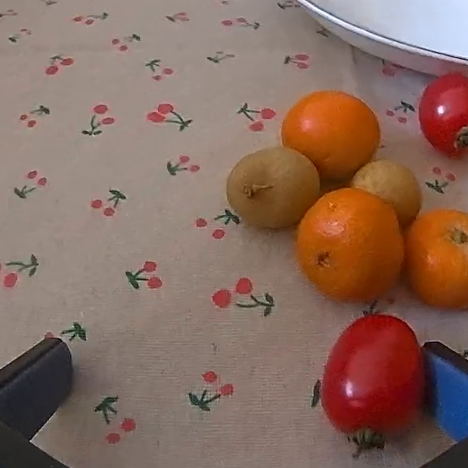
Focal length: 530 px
Question: After rotating the frame by 180°, which direction from the oval red tomato at pixel (x=453, y=110), right or left, would you look to find the mandarin at pixel (x=347, y=240)?
1) right 2) left
Answer: 1)

Question: A curtain drawn sideways across the camera's view hides the oval red tomato at pixel (x=453, y=110) sooner than the mandarin at pixel (x=347, y=240). Was it drawn from the right or left?
1) right 2) left
Answer: 1)

Question: Would you need to add to the cherry-print cloth at pixel (x=27, y=174)'s x-coordinate to reach the centre's x?
1) yes 2) no
Answer: 1)

